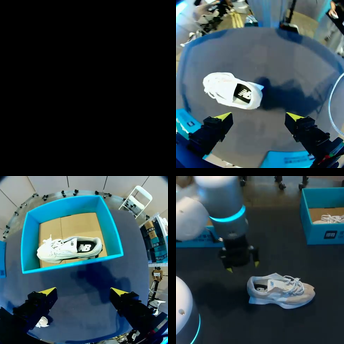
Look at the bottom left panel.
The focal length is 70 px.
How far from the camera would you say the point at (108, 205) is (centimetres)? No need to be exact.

128 centimetres

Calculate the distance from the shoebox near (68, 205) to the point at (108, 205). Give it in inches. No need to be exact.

60 inches

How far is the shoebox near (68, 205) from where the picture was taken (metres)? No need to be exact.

0.29 metres

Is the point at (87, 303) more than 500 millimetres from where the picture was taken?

nope

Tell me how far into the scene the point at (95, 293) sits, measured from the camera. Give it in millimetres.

342 millimetres

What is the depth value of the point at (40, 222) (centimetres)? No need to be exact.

35 centimetres

